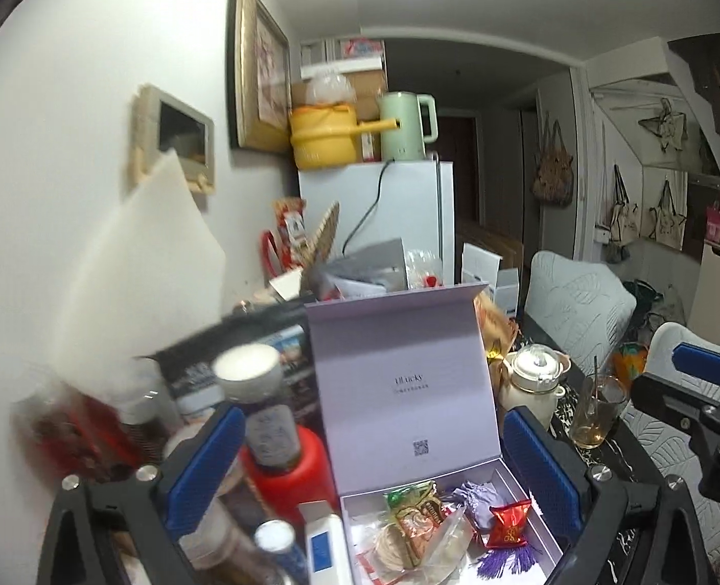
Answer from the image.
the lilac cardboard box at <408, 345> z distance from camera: 15 in
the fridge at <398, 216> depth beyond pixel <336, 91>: 8 in
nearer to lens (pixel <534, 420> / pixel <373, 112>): Pixel <534, 420>
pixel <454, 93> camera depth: 104 in
